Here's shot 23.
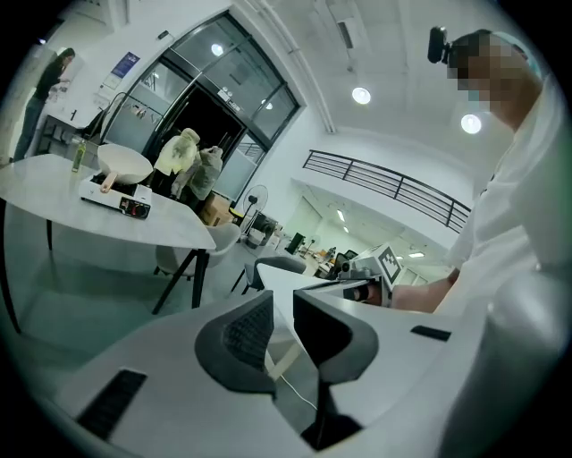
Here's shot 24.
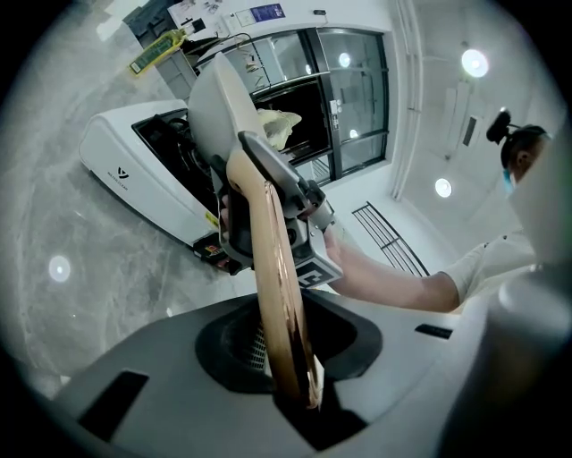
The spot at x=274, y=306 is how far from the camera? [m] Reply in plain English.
Roughly 0.08m.

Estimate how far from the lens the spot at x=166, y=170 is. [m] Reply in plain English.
That's 0.12m.

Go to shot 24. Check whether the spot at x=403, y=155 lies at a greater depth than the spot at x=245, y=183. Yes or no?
Yes.

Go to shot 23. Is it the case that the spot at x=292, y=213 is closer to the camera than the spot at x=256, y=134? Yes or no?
No.

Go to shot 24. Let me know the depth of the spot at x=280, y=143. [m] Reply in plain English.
Approximately 1.53m.

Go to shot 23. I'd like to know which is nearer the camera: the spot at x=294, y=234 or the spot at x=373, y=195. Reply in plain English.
The spot at x=373, y=195, it seems.

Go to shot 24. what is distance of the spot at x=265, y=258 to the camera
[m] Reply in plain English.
Close to 0.09m.

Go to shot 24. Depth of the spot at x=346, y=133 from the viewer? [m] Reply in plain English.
2.62m, roughly.

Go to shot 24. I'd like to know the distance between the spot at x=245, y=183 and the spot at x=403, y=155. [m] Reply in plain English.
Around 4.65m, point to point.

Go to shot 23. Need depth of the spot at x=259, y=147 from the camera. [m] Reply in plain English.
About 3.34m.

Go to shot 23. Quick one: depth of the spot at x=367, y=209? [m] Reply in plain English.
Estimated at 3.13m.

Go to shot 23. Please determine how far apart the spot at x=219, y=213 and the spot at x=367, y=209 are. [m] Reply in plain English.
The distance is about 3.50m.

